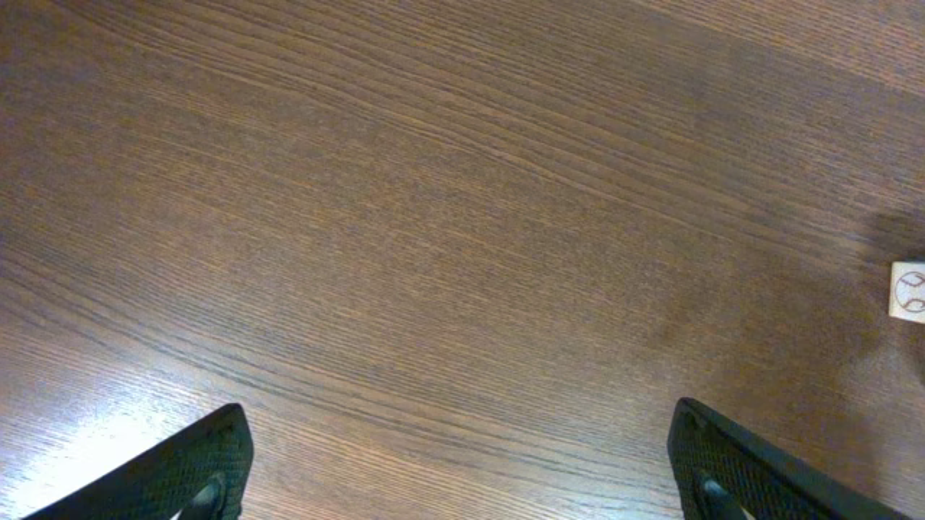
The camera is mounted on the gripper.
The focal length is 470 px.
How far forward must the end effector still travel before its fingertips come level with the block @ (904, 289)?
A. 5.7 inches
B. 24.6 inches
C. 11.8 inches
A.
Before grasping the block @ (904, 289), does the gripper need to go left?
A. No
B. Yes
A.
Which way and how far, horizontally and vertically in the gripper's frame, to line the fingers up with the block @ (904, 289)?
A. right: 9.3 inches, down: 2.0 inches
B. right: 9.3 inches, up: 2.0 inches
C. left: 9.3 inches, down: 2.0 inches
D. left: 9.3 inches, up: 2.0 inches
A.
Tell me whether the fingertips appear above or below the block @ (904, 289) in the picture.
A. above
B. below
B.
